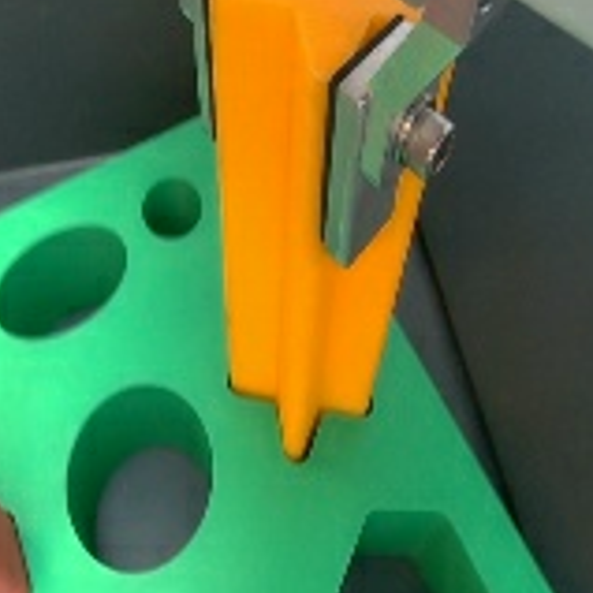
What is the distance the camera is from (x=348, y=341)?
191 millimetres

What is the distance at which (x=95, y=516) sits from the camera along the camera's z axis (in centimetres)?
24.5

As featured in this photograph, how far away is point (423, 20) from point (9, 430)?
0.600 ft

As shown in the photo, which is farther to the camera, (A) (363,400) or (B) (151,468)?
(B) (151,468)

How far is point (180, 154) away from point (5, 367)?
0.106 metres

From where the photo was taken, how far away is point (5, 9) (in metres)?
0.277

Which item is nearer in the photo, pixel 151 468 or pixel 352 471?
pixel 352 471

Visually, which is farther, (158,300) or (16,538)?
(158,300)

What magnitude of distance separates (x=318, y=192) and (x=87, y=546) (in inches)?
6.10

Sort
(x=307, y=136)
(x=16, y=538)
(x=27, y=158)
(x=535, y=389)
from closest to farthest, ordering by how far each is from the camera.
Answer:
(x=307, y=136), (x=16, y=538), (x=535, y=389), (x=27, y=158)

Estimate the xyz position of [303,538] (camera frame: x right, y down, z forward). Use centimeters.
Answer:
(0.2, 6.4, 20.8)

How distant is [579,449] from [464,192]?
0.366 ft

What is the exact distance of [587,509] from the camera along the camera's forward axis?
0.245 m

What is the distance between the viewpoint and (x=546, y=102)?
286 mm

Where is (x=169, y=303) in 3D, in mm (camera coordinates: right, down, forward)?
(-53, 2, 240)

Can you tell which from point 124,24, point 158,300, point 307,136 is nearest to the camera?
point 307,136

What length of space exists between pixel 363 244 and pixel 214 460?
0.101 m

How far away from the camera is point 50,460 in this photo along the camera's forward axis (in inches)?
8.23

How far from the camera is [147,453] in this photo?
0.258 m

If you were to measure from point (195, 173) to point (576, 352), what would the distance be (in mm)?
179

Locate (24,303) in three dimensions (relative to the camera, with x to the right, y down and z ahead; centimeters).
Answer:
(-12.3, 0.3, 25.6)

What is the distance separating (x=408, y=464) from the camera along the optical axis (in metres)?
0.223

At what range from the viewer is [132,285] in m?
0.242
